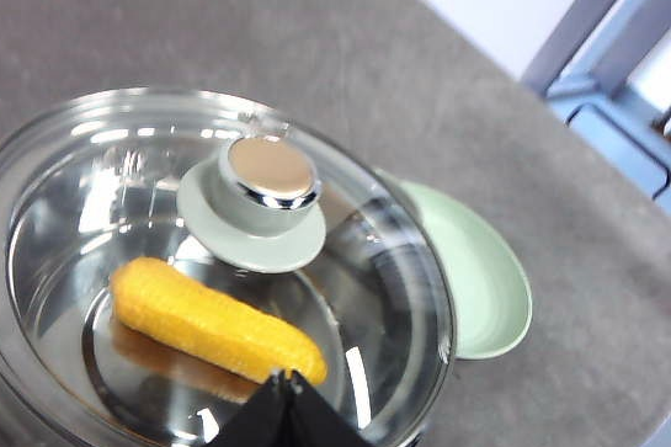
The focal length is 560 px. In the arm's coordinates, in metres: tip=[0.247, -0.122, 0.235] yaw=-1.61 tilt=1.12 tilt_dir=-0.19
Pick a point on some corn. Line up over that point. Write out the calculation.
Corn: pixel (216, 322)
Where the gripper would land: below the picture
Error right in the picture ≈ -0.001 m
Error up in the picture ≈ 0.113 m
Picture right, in the arm's axes = (cos(yaw), sin(yaw)) = (cos(-1.61), sin(-1.61)) = (-0.039, -0.999)
Picture up, in the arm's axes = (-sin(yaw), cos(yaw)) = (0.999, -0.039)
Move = error right · picture right + error up · picture up = -0.001 · (-0.039, -0.999) + 0.113 · (0.999, -0.039) = (0.113, -0.003) m
New position = tip + move = (0.247, -0.122) + (0.113, -0.003) = (0.360, -0.125) m
Length of the move = √(0.113² + (-0.003)²) = 0.113 m
Lined up to begin with (within 0.02 m)? 0.113 ≥ 0.02, so no
